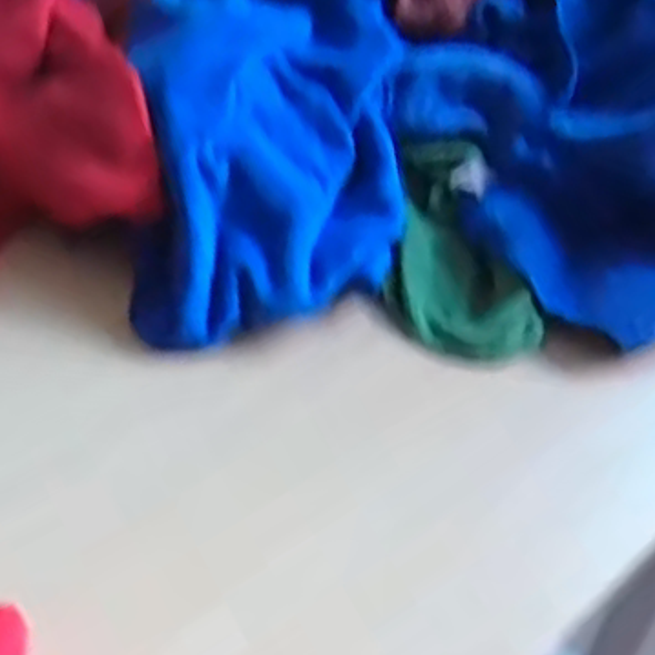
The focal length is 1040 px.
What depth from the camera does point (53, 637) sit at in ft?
1.934

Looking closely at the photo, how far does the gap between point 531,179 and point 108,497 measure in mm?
332

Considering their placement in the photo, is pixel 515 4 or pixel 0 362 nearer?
pixel 0 362

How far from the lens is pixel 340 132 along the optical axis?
672 mm

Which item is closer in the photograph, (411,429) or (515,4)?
(411,429)

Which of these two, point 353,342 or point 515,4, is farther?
point 515,4

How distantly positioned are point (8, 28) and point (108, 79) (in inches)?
5.26

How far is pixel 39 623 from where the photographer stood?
58.8cm

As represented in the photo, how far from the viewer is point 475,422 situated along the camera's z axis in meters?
0.629

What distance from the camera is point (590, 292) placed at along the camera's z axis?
62.0cm

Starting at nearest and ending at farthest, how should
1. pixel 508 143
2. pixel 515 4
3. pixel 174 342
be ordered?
pixel 174 342 → pixel 508 143 → pixel 515 4

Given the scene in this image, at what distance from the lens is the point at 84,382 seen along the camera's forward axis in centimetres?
59.8

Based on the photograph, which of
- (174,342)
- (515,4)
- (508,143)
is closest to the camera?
(174,342)

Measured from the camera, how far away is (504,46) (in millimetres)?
774

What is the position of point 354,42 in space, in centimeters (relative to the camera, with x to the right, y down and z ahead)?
(1.8, -19.2, 71.4)

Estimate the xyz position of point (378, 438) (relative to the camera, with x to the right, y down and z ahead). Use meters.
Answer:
(0.031, 0.068, 0.632)

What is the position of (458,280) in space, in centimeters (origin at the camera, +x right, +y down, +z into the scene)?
(8.2, -2.9, 65.5)

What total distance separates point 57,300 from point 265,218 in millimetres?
134

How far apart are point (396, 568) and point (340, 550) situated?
0.038m

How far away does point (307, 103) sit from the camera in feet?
2.197

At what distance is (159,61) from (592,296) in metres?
0.295

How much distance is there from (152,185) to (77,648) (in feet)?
0.905

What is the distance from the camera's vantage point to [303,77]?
678mm
